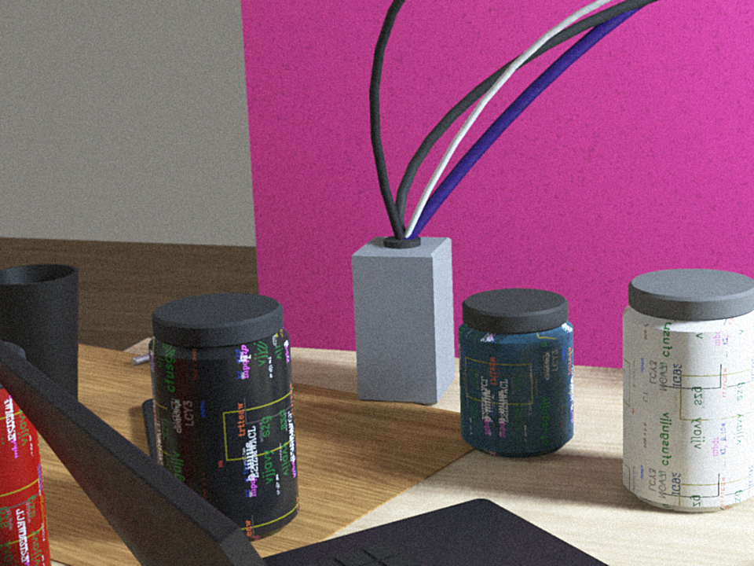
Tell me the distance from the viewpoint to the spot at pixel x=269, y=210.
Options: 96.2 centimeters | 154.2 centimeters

154.2 centimeters

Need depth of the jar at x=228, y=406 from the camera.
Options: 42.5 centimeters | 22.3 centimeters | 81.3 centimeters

81.3 centimeters

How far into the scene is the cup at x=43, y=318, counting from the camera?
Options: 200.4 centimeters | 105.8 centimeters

105.8 centimeters

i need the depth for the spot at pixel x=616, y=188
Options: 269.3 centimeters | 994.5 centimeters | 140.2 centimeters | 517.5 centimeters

140.2 centimeters

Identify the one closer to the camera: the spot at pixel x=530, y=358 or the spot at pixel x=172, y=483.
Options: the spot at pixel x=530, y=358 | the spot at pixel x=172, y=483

the spot at pixel x=172, y=483

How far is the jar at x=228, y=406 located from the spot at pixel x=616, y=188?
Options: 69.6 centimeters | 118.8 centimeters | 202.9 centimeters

69.6 centimeters

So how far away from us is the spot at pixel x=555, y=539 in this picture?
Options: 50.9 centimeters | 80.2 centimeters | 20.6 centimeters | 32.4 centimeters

80.2 centimeters

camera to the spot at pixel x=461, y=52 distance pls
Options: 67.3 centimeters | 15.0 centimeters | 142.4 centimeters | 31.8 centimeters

142.4 centimeters

